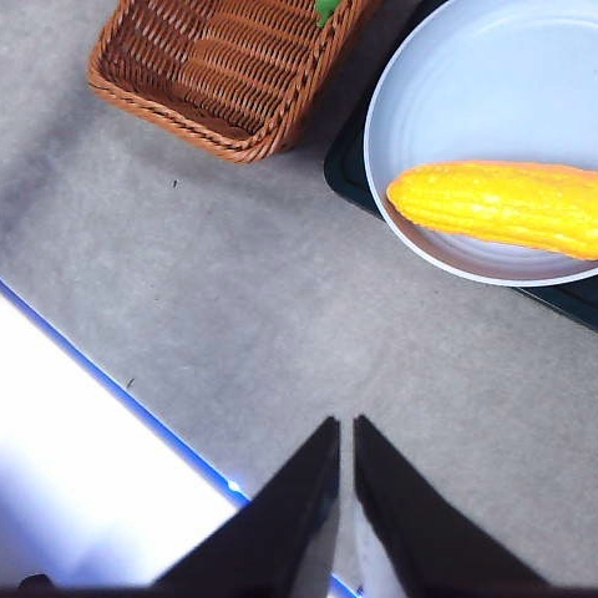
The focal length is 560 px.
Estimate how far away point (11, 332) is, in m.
0.468
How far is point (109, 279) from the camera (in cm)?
45.0
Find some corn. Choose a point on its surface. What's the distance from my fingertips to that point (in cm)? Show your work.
Where the fingertips would meet: pixel (348, 432), depth ≈ 12.3 cm
Corn: pixel (515, 207), depth ≈ 29.2 cm
Forward = object depth - fingertip depth = 29.2 - 12.3 = 16.9 cm
Right of the fingertips ≈ 8.8 cm
Down from the fingertips ≈ -7.6 cm
Distance = sqrt(forward^2 + right^2 + down^2) = sqrt(16.9^2 + 8.8^2 + (-7.6)^2) = 20.5 cm
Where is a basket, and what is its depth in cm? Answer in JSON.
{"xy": [228, 69], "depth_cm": 43.8}
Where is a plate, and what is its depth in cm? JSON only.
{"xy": [508, 75], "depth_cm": 35.7}
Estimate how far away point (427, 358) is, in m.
0.340
